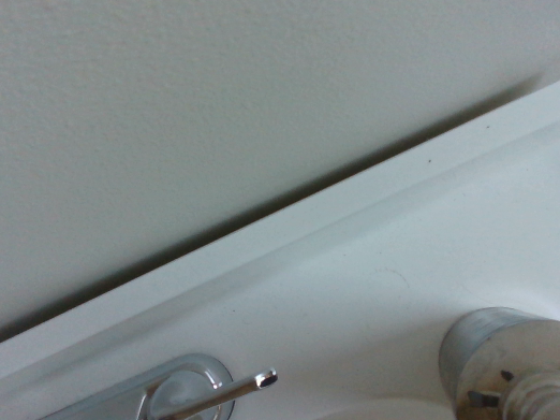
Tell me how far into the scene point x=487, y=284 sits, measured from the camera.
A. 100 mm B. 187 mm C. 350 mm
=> C
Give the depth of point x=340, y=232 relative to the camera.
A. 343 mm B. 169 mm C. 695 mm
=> A
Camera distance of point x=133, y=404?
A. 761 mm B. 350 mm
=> B
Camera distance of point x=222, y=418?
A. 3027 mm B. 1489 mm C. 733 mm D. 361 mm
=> D
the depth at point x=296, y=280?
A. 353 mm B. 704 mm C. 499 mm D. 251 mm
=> A
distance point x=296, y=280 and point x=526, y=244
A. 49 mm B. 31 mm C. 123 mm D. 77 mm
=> C
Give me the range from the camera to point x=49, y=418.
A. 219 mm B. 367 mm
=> B
